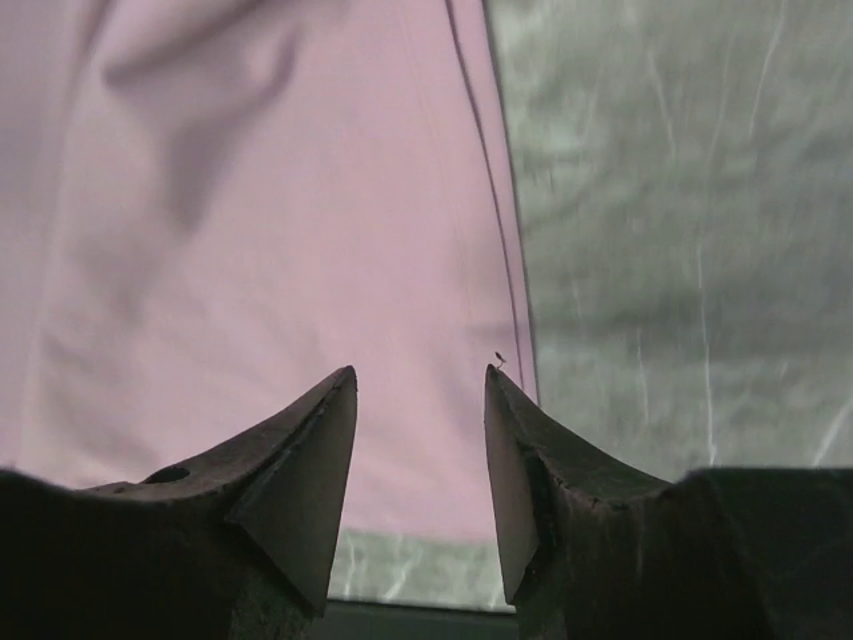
required lateral move for the pink cloth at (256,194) = left
end effector to the pink cloth axial = 9.1 centimetres
